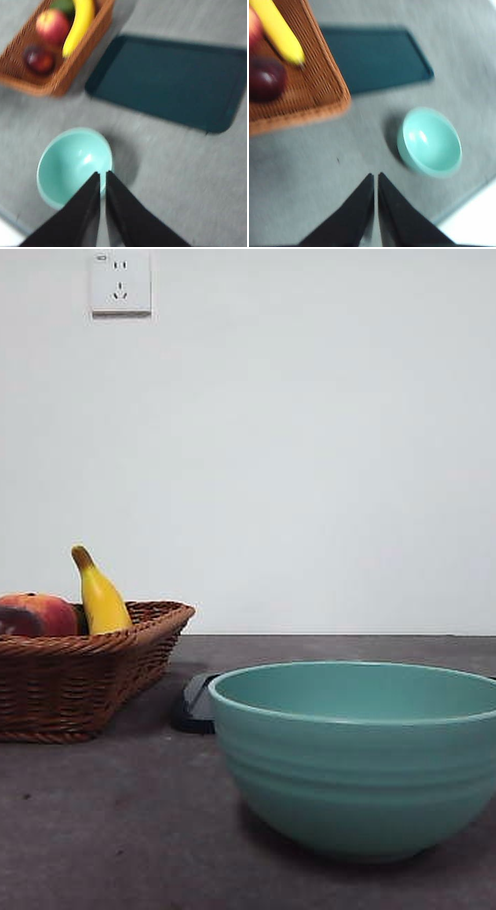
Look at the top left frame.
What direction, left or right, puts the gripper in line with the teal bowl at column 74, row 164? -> left
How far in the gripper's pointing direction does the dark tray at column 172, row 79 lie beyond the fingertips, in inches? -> roughly 12.5 inches
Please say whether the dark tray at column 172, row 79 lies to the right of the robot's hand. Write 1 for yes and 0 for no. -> 1
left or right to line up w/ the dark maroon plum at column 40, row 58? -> left
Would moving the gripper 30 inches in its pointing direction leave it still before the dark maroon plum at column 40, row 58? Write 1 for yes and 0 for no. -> 0
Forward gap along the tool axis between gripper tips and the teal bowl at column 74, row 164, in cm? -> roughly 25.7 centimeters
